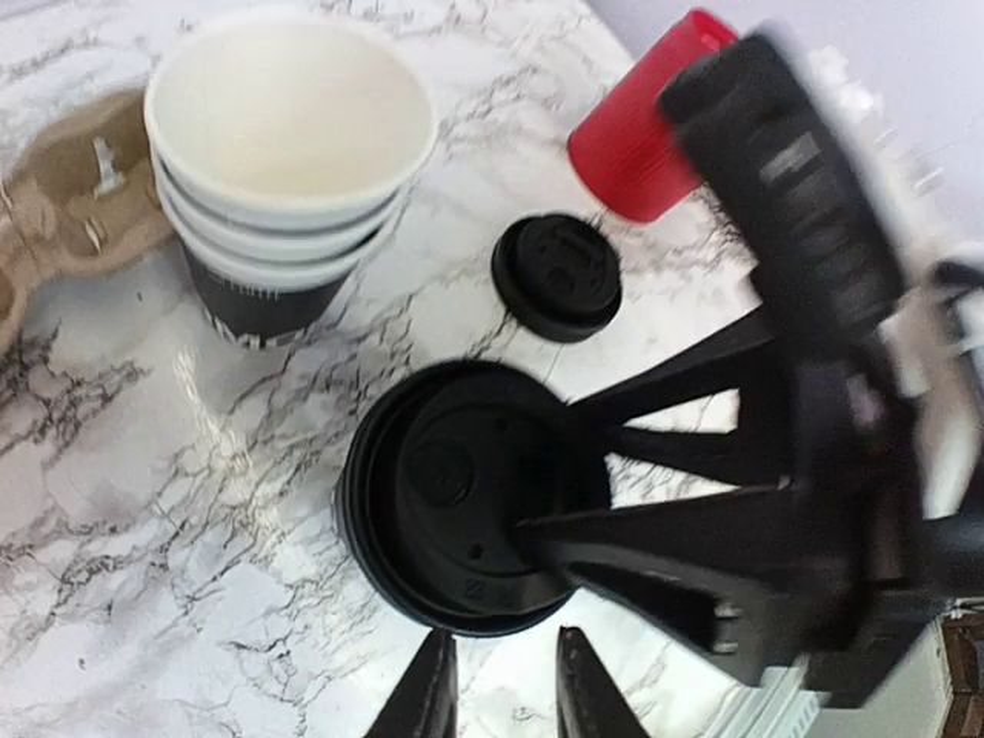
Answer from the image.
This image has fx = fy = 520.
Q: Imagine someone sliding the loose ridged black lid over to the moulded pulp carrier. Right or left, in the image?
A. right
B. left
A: B.
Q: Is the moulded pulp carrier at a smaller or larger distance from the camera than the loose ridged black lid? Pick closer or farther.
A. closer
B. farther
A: A.
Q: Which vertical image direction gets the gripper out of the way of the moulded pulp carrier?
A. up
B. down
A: B.
